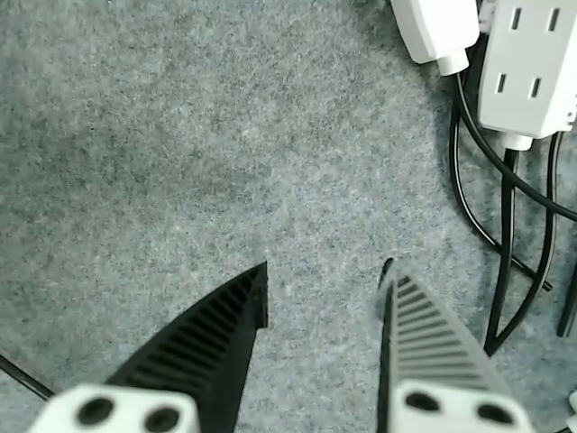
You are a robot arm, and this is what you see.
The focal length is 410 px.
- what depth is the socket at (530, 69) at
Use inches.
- Approximately 5.4 in.
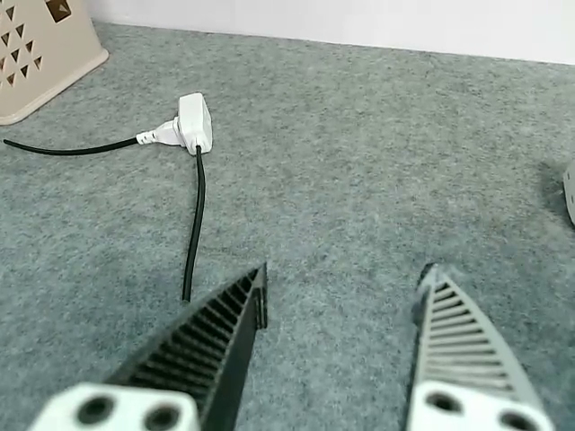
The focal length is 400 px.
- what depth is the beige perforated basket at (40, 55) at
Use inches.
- Approximately 14.4 in.
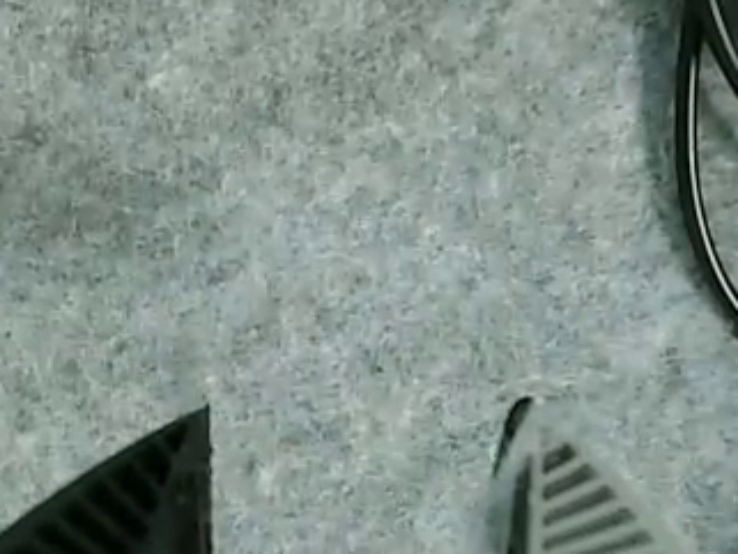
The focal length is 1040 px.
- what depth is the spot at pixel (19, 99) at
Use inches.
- Approximately 6.9 in.
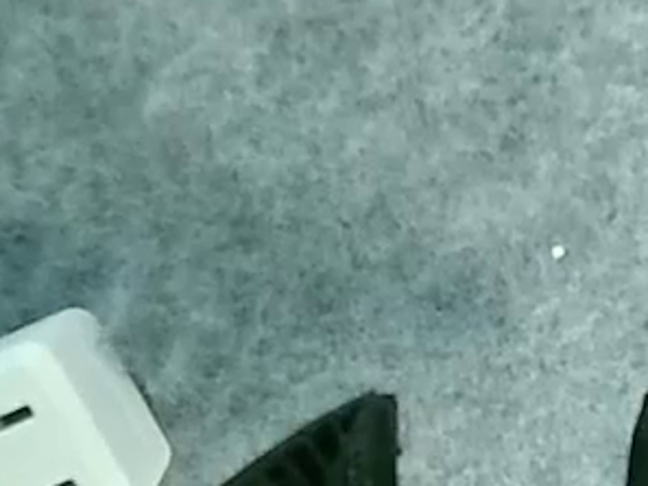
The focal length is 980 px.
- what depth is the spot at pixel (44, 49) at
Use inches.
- Approximately 5.8 in.
